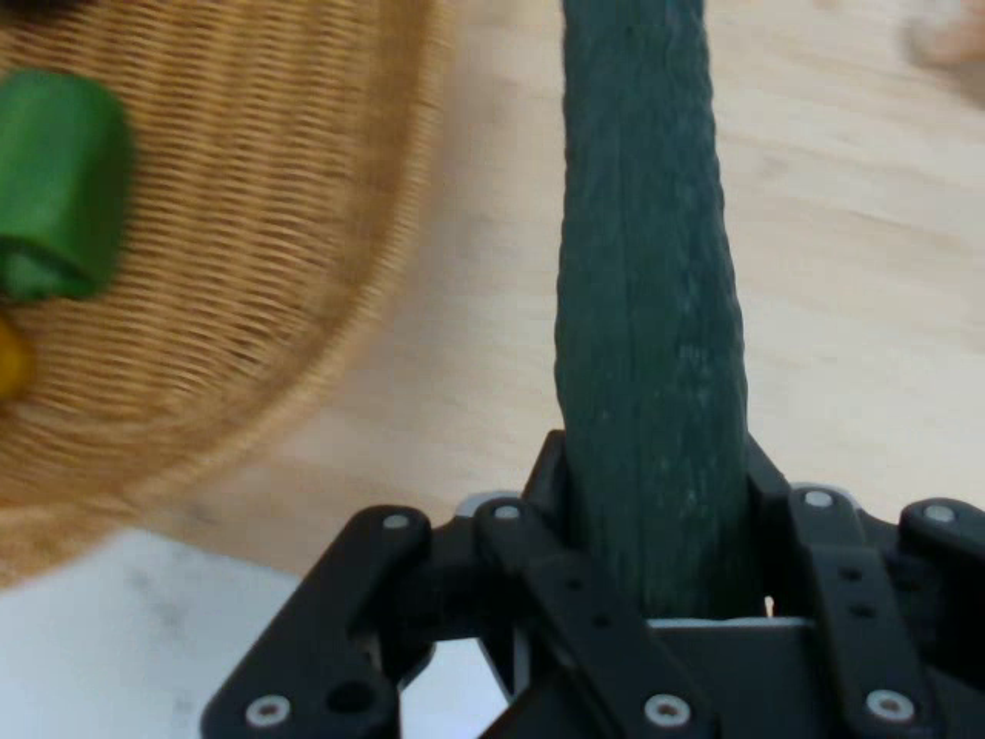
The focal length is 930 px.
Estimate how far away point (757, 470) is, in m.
0.166
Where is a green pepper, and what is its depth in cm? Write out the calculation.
Pixel: (60, 185)
Opposite edges: (66, 74), (66, 296)
Size in pixels = 296 - 74 = 222 px
Real size: about 8.6 cm
Depth = focal length * real size / size in pixels = 930 * 8.6 / 222 = 36.0 cm
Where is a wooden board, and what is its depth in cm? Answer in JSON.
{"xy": [862, 231], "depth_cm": 40.1}
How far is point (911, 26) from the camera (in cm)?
42.8
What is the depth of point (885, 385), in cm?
38.2
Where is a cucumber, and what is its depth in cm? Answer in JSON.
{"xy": [651, 307], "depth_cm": 16.6}
